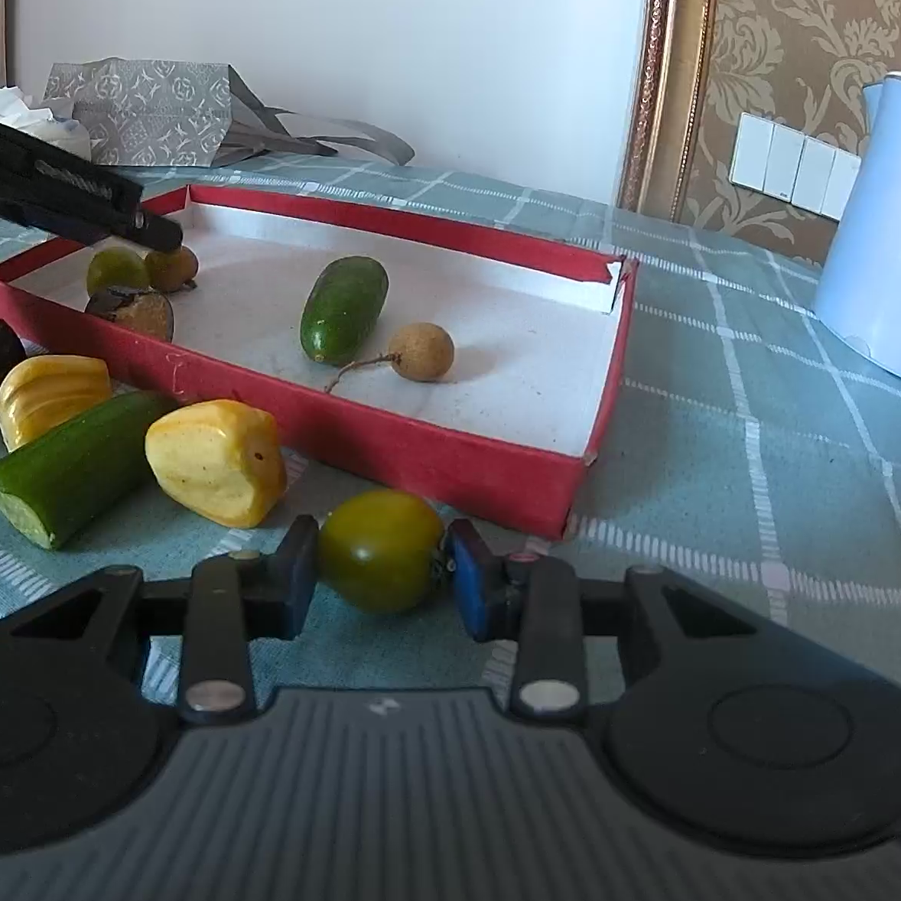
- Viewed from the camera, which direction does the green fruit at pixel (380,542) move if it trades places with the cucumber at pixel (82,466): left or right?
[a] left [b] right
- [a]
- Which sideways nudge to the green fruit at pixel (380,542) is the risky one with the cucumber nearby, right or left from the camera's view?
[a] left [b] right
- [a]
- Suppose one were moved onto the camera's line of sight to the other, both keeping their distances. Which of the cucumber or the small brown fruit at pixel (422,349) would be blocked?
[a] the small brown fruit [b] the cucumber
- [a]
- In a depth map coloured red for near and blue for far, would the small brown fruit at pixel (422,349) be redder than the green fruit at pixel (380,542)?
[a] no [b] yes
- [a]
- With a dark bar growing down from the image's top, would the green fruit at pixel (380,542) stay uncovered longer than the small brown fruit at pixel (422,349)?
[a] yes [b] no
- [a]
